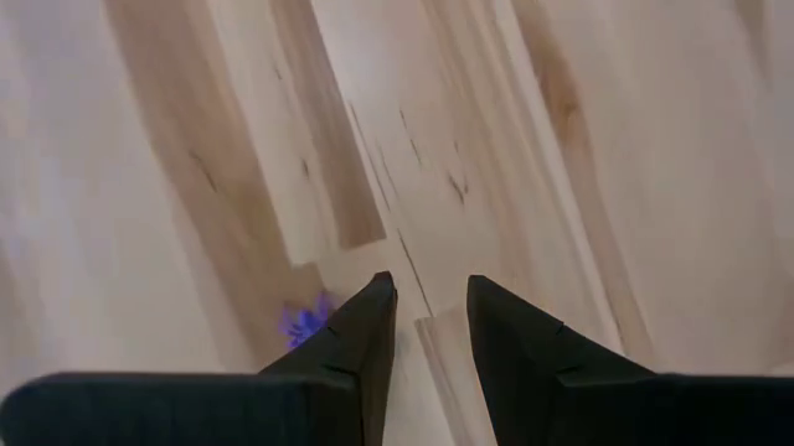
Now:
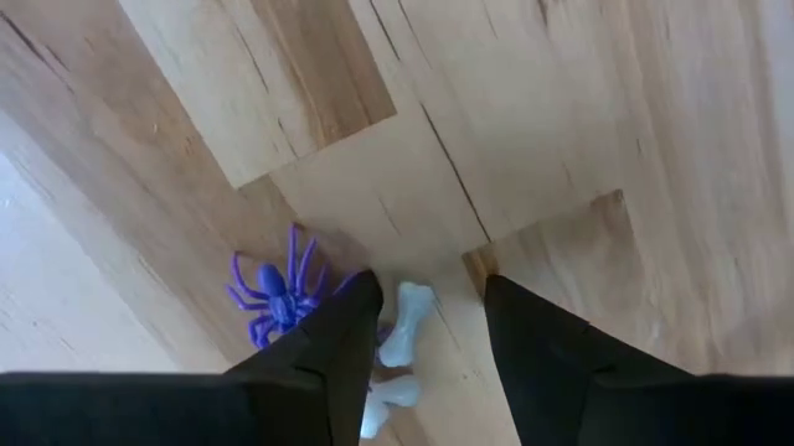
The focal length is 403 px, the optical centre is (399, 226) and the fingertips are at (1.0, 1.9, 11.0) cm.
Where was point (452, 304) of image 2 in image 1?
[407, 358]
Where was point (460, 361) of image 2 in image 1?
[410, 399]
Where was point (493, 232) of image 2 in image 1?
[433, 309]
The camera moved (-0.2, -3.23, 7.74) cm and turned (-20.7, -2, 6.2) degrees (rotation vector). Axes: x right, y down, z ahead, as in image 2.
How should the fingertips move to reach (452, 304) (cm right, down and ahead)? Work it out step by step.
Same point in image 1: (407, 358)
Lens distortion: small
With the camera's turn undone = (407, 358) rotated by (20.7, 2, -6.2) degrees = (426, 206)
Parallax in y = 206 - 304 = -98 px
Pixels from centre = 206 - 226 = -20 px
Depth = (focal length · move down - pixels from centre · move ahead) / parallax = (403 · (-3.23) - (-20) · 7.74) / (-98) = (-1301.69 - (-154.8)) / (-98) = -1146.89 / (-98) = 11.7 cm
Right of the camera = (x - centre x) · depth / focal length = (452 - 399) · 11.7 / 403 = 1.5 cm
Down from the camera = (y - centre y) · depth / focal length = (304 - 226) · 11.7 / 403 = 2.3 cm
Offset = (right, down, depth) - fingertips = (1.5, 2.3, 11.7) - (1.0, 1.9, 11.0) = (0.5, 0.4, 0.7) cm
Would closing now pinch that exact spot? yes
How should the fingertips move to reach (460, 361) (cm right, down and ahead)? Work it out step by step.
Same point in image 1: (410, 399)
Lens distortion: small
With the camera's turn undone = (410, 399) rotated by (20.7, 2, -6.2) degrees = (432, 242)
Parallax in y = 242 - 361 = -119 px
Pixels from centre = 242 - 226 = 16 px
Depth = (focal length · move down - pixels from centre · move ahead) / parallax = (403 · (-3.23) - 16 · 7.74) / (-119) = (-1301.69 - 123.84) / (-119) = -1425.53 / (-119) = 12.0 cm
Right of the camera = (x - centre x) · depth / focal length = (460 - 399) · 12.0 / 403 = 1.8 cm
Down from the camera = (y - centre y) · depth / focal length = (361 - 226) · 12.0 / 403 = 4.0 cm
Offset = (right, down, depth) - fingertips = (1.8, 4.0, 12.0) - (1.0, 1.9, 11.0) = (0.8, 2.1, 1.0) cm
Would closing now pinch that exact spot? no
